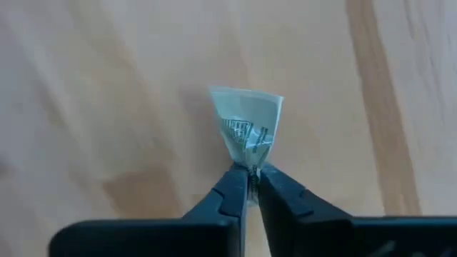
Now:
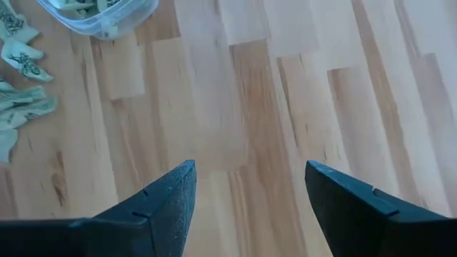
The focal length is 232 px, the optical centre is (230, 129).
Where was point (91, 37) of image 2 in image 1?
out of view
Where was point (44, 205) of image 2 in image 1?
out of view
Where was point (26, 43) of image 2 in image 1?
out of view
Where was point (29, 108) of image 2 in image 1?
out of view
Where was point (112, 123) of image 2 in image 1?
out of view
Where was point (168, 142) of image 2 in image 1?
out of view
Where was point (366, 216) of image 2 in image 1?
on the gripper
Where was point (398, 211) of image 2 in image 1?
on the gripper
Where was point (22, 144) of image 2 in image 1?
out of view
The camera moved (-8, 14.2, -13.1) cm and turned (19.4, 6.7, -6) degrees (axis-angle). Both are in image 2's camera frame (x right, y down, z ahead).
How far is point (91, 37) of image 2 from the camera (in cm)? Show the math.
Same point in image 1: out of view, so can't triangulate
Depth ≈ 22.6 cm
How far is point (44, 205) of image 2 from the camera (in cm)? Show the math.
Same point in image 1: out of view, so can't triangulate
Depth ≈ 21.3 cm
